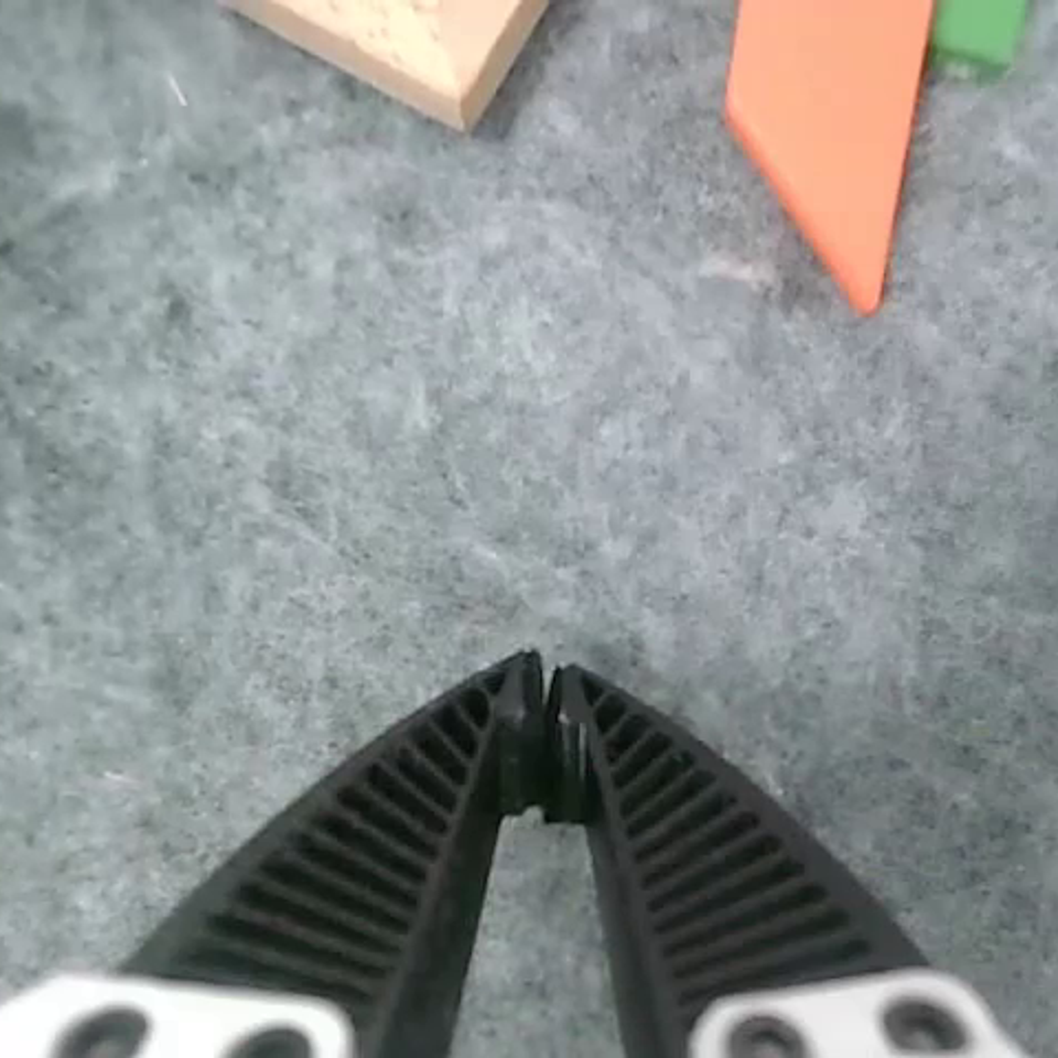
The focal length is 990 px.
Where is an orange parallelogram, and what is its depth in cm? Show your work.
Pixel: (834, 113)
Opposite edges: (730, 129), (904, 158)
Size in pixels = sqrt((904 - 730)**2 + (158 - 129)**2) = 176 px
Physical size ~ 2.8 cm
Distance = focal length * physical size / size in pixels = 990 * 2.8 / 176 = 15.8 cm
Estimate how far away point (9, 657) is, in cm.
15.3
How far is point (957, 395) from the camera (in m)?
0.163
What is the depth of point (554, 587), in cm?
15.8
